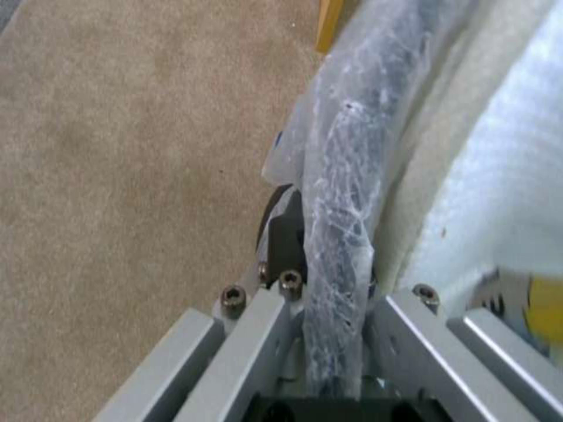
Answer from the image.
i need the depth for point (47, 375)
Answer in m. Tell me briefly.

The depth of point (47, 375) is 0.344 m.

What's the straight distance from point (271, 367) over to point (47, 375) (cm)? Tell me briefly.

In the real scene, point (271, 367) and point (47, 375) are separated by 39.8 cm, point to point.

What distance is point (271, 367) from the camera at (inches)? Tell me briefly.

Seen from the camera, point (271, 367) lies at a depth of 3.3 in.

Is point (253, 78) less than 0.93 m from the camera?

Yes

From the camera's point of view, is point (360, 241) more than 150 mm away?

No

